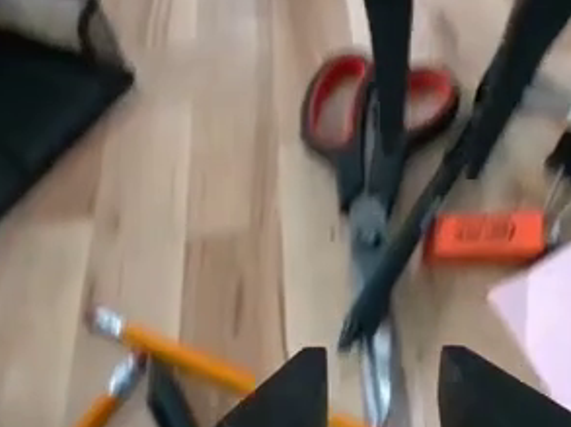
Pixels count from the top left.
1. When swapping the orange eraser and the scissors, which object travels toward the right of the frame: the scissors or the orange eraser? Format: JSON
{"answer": "the scissors"}
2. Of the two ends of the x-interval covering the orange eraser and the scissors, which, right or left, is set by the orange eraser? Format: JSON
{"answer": "right"}
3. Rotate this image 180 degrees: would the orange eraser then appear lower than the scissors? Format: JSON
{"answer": "no"}
